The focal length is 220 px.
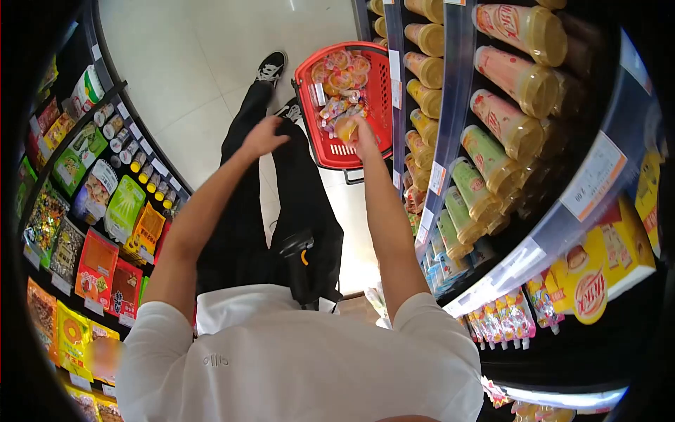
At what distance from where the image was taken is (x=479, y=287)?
14.16 inches

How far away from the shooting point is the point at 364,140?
51.1cm

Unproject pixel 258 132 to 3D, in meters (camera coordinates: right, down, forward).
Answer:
(-0.195, -0.177, 0.432)

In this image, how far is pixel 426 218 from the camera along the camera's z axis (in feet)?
2.039

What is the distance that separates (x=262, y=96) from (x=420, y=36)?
1.829ft

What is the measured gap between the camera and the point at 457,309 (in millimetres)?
461

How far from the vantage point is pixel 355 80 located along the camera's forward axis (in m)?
0.720

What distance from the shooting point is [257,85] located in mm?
652

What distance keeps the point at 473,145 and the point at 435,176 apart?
150 mm

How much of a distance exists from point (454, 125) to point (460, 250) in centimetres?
32.8

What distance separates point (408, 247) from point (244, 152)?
14.77 inches

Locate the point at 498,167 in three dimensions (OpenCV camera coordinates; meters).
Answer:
(0.255, -0.074, 0.287)

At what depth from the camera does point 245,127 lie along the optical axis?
0.582 metres

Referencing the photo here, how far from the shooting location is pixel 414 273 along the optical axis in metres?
0.338

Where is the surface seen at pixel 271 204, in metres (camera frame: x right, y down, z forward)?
(-0.321, -0.029, 0.903)

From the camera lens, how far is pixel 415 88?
493 mm

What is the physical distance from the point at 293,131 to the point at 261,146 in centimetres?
41.6
